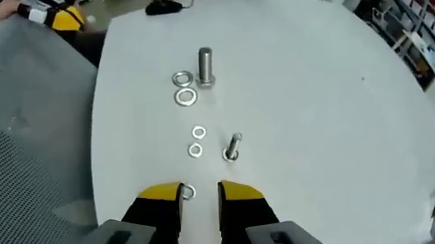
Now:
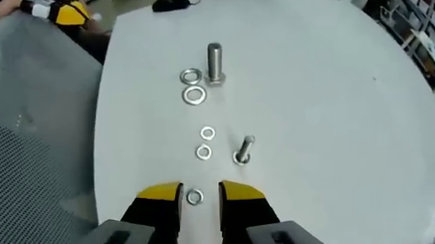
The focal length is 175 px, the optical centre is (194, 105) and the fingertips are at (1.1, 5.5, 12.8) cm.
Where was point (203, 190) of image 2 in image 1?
[196, 186]
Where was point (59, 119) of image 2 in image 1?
[57, 123]
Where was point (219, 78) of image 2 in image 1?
[210, 81]
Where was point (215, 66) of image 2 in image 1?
[205, 69]
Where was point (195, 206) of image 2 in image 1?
[188, 201]
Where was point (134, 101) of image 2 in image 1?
[129, 104]
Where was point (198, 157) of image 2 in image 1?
[190, 155]
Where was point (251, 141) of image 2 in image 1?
[238, 138]
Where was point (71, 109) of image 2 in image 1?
[68, 112]
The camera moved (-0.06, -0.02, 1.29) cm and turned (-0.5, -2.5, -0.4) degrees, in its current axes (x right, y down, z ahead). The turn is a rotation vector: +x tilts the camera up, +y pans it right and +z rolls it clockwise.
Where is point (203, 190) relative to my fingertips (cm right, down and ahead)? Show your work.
Same point in image 1: (196, 186)
Lens distortion: small
With the camera's turn undone = (196, 186) rotated by (0.5, 2.5, 0.4) degrees = (203, 184)
Shift in y = 184 - 190 = -6 px, too small to triangulate
Depth ≈ 18.0 cm
Right of the camera ≈ 1.1 cm
Down from the camera ≈ 9.6 cm
Offset = (right, down, depth) - fingertips = (1.1, 9.6, 18.0) - (1.1, 5.5, 12.8) = (0.0, 4.1, 5.2) cm
Between the fingers? no
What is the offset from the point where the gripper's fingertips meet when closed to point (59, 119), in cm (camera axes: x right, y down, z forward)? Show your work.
Same point in image 1: (57, 123)
Lens distortion: too large to triangulate
Depth ≈ 21.5 cm
Right of the camera ≈ -21.2 cm
Down from the camera ≈ 2.3 cm
Offset = (right, down, depth) - fingertips = (-21.2, 2.3, 21.5) - (1.1, 5.5, 12.8) = (-22.3, -3.2, 8.7) cm
Between the fingers? no
